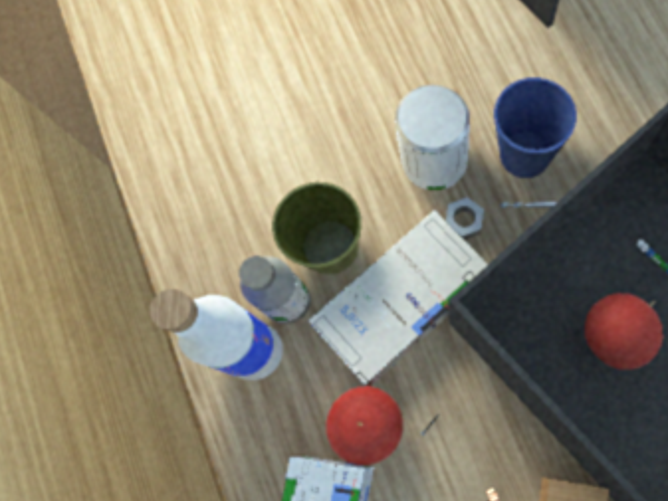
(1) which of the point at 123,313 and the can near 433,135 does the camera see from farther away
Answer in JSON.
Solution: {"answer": "point at 123,313"}
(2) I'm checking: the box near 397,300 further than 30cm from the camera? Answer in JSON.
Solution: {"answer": true}
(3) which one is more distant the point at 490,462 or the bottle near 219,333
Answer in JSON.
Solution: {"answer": "point at 490,462"}
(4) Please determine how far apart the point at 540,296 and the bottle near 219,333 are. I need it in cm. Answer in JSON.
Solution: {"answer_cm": 33.6}
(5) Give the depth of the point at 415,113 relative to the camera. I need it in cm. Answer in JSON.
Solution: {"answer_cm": 69.5}
